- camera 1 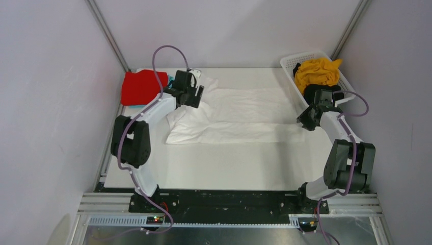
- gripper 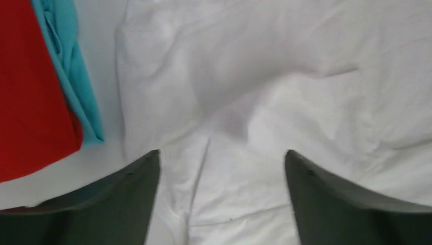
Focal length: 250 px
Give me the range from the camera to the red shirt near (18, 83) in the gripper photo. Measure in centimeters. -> 23.5 centimeters
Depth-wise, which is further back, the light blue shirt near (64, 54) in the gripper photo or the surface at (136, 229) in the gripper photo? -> the light blue shirt near (64, 54) in the gripper photo
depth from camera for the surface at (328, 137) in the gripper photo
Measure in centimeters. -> 23.4 centimeters
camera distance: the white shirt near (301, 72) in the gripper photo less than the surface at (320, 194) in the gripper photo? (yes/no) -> no
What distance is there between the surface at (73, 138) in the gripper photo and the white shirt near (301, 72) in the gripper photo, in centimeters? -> 22.5 centimeters
